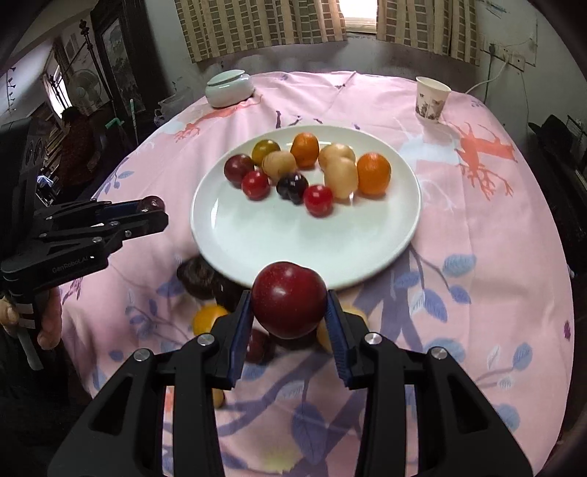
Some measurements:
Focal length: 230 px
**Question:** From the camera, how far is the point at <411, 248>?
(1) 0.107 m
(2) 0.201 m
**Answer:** (2)

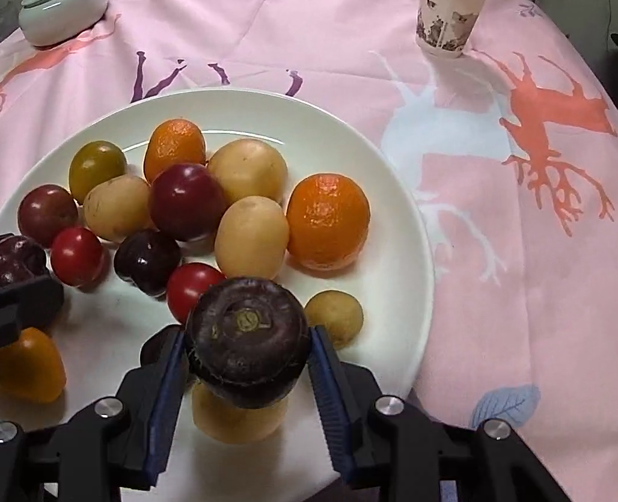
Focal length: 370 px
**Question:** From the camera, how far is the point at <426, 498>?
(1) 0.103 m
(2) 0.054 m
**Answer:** (2)

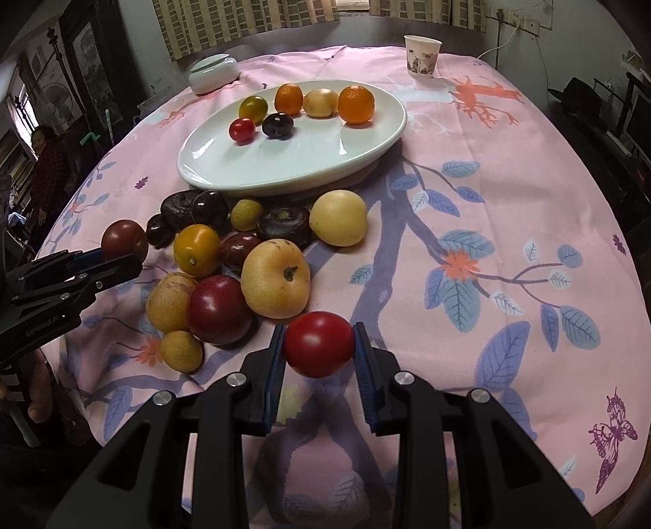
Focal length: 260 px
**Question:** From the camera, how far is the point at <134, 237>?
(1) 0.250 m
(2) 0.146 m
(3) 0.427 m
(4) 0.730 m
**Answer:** (2)

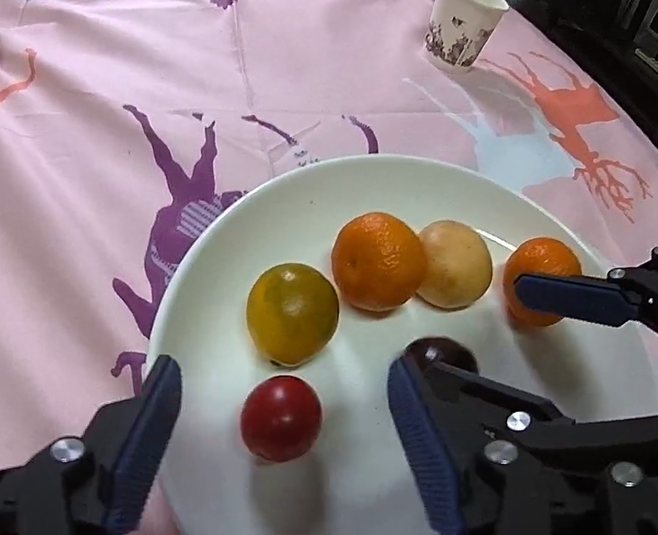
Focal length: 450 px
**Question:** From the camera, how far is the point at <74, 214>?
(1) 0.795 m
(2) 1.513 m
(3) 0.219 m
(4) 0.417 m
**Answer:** (3)

